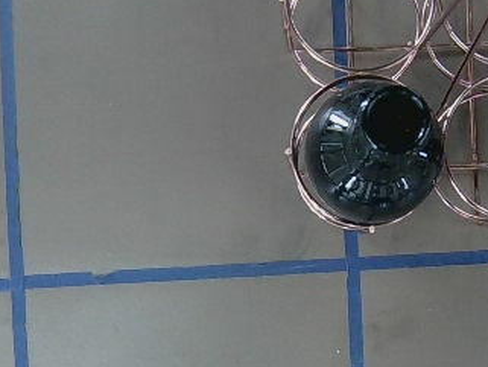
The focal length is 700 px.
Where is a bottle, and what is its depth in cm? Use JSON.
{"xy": [374, 142], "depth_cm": 25.9}
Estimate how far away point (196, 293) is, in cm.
51.4
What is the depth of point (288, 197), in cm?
51.4
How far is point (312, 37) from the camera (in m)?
0.514
